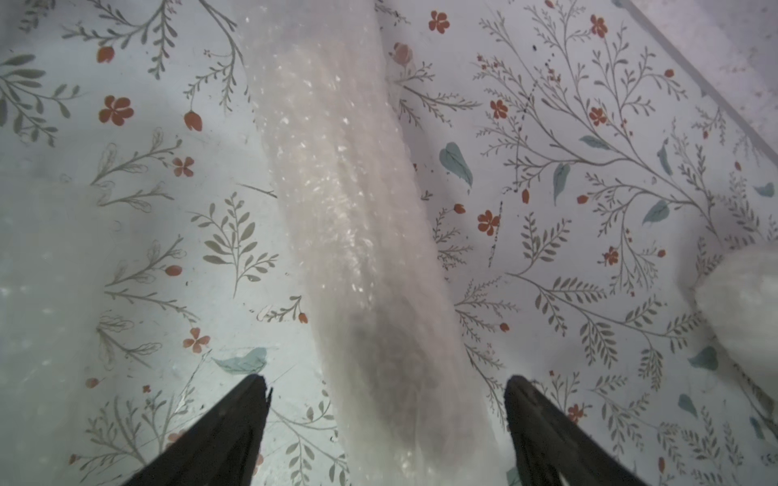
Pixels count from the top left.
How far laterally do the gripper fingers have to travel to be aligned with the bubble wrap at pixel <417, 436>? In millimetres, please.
Right by 12 millimetres.

